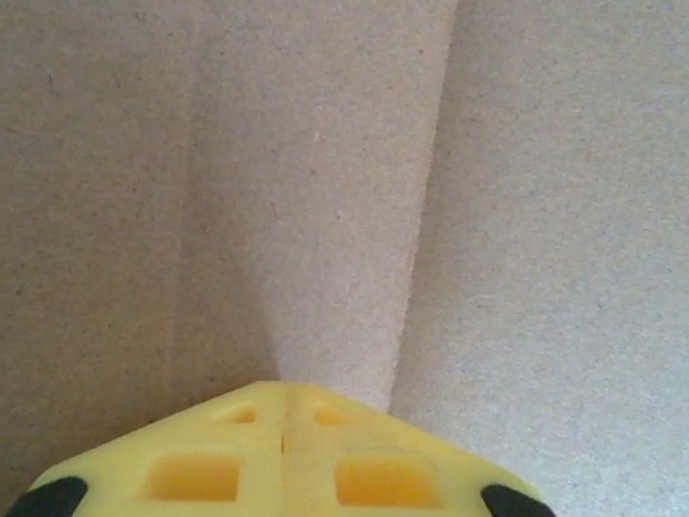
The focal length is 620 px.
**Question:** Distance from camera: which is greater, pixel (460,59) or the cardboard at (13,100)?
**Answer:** Pixel (460,59) is further.

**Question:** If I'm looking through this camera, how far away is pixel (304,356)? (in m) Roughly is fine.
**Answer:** Approximately 0.10 m.

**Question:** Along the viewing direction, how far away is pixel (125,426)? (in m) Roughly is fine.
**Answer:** Pixel (125,426) sits about 0.08 m away.

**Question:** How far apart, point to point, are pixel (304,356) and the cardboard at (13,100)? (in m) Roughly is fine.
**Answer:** roughly 0.06 m

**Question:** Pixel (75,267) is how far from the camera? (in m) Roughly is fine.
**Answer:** Close to 0.07 m.

